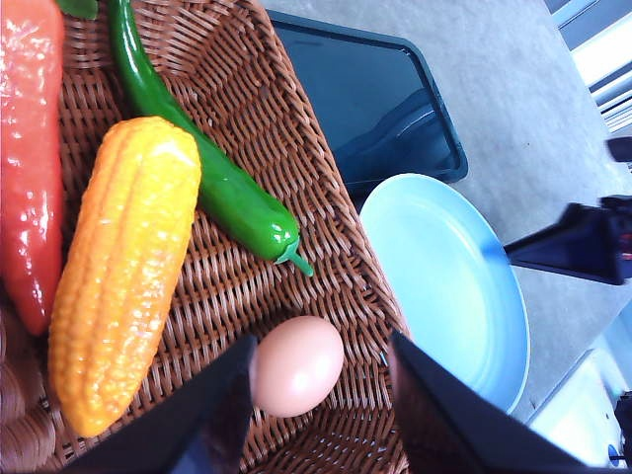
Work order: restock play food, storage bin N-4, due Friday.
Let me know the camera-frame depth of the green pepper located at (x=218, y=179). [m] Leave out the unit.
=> 0.244
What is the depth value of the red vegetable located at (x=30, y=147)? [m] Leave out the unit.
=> 0.182
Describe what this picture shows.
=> A wicker basket holds a corn cob, a green pepper, a long red vegetable and an egg, with a light blue plate and a dark tray beside it.
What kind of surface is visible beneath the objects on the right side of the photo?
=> They rest on a plain grey surface.
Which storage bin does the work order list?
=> Bin N-4
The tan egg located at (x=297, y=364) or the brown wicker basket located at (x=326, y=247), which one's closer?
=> tan egg
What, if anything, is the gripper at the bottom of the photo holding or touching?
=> Its blurry dark fingers are on either side of the egg, but it doesn't clearly appear to be gripping it.
